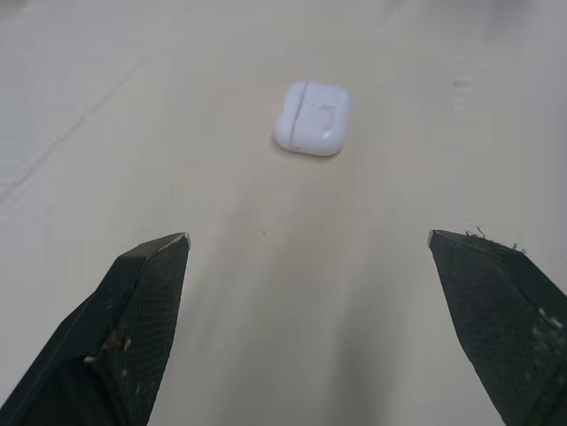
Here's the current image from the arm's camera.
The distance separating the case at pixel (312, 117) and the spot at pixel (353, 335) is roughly 13 centimetres.
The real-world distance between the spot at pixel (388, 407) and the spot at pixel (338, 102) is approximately 17 centimetres.
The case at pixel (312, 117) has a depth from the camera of 22 centimetres.
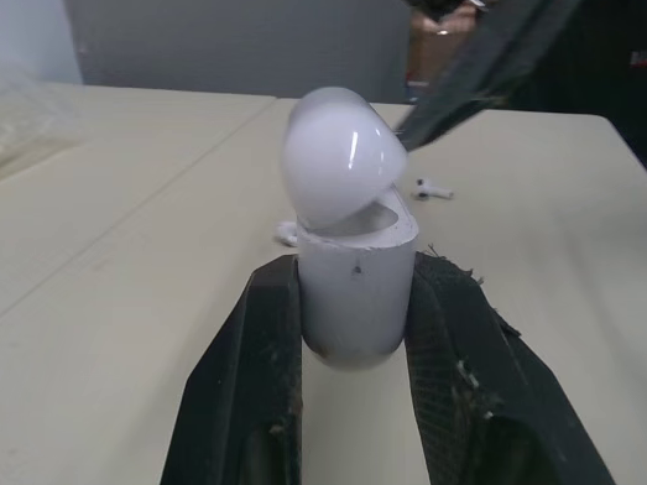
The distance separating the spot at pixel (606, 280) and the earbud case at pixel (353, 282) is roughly 26 centimetres.
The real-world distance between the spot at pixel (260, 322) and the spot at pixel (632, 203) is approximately 38 centimetres.
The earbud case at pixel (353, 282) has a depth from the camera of 8 centimetres.
